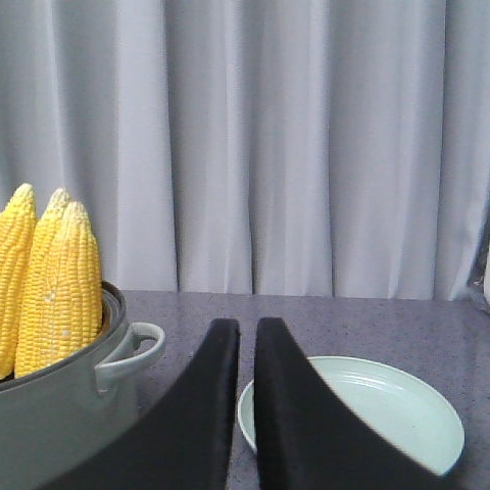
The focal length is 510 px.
Under 20 cm from my fingertips to the pot? Answer yes or no.
Answer:
no
If I'm the end effector, what's the offset to the cream plate from my fingertips?
Answer:
14.6 cm to the right / 26.8 cm down / 30.7 cm forward
